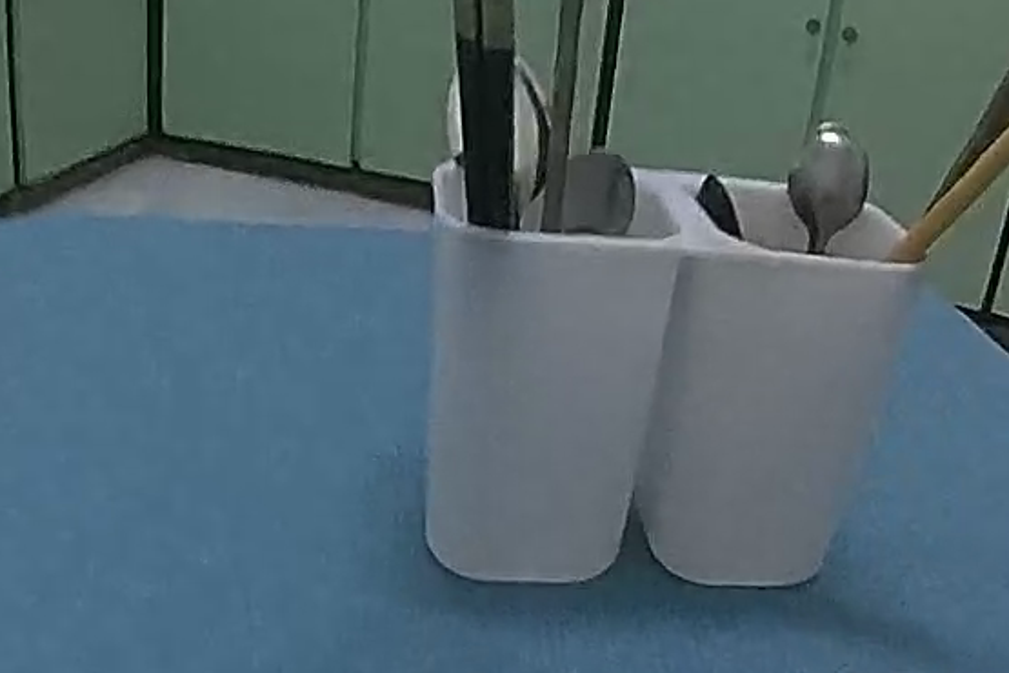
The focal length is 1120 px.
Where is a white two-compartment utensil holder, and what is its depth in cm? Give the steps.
Pixel: (548, 330)
Edges: (432, 372), (657, 377)
Size in pixels = √((657 - 432)² + (377 - 372)²) = 225 px
Real size ≈ 6.8 cm
Distance from the camera = focal length × real size / size in pixels = 1120 × 6.8 / 225 = 33.8 cm
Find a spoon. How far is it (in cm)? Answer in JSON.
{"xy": [831, 182], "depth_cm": 35.4}
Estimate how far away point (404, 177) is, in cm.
210.6
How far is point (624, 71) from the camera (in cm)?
183.9
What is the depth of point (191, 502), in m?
0.385
